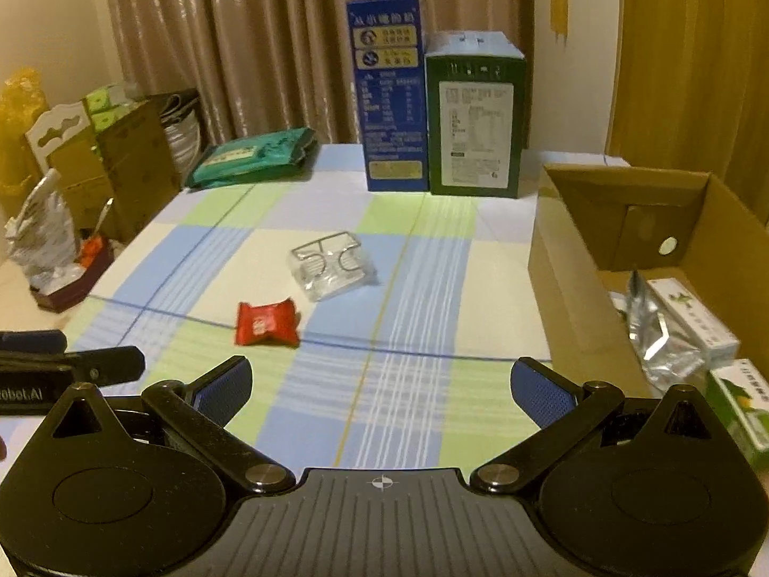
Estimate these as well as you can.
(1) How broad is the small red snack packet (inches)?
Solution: 1.5 inches.
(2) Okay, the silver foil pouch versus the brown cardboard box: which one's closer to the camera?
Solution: The silver foil pouch.
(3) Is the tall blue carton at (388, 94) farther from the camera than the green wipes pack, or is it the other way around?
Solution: The green wipes pack.
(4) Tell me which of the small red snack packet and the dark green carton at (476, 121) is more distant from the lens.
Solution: The dark green carton.
